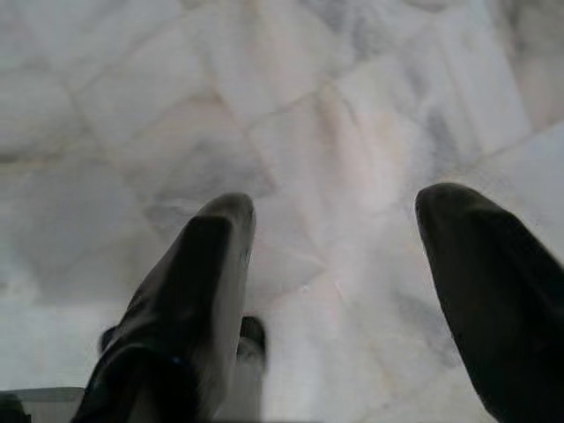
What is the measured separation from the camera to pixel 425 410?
2.142 feet

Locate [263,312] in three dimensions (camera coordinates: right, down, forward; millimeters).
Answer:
(-35, 191, 656)

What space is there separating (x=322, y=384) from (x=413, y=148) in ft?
1.562

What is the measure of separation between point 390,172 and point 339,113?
15.1cm

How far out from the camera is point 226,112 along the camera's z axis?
0.697m

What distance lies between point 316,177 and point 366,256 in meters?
0.175

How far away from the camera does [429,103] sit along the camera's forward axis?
0.724m

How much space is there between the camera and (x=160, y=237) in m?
0.669

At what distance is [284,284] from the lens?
26.06 inches

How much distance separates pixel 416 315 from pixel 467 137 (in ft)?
1.207

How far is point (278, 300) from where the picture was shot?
0.659 meters

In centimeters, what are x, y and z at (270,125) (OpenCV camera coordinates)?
(-2.4, -15.7, 69.4)

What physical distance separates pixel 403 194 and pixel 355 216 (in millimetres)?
102

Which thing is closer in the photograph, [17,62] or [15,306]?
[15,306]

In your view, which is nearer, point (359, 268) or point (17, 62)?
point (359, 268)

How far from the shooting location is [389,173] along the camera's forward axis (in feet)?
2.277

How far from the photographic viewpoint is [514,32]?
2.696 feet

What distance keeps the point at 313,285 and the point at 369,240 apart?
0.445 feet

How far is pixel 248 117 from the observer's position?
2.280ft

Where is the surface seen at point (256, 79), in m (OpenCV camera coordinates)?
(-0.052, -0.249, 0.703)

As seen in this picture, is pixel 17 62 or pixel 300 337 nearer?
pixel 300 337
